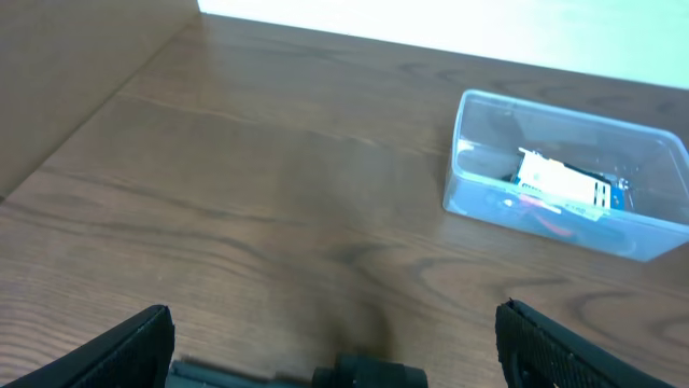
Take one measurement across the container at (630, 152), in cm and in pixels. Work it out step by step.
Real span ≈ 19.6 cm
Edge pixels: (559, 240), (586, 114)
Span in the image = √((586 - 559)² + (240 - 114)²) = 129 px
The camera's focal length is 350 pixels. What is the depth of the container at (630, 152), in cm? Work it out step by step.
Depth = focal length × real span / span in the image = 350 × 19.6 / 129 = 53.2 cm
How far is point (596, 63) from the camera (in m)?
0.74
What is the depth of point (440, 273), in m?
0.46
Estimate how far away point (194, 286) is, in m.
0.44
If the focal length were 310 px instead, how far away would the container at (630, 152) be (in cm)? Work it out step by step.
Depth = focal length × real span / span in the image = 310 × 19.6 / 129 = 47.1 cm
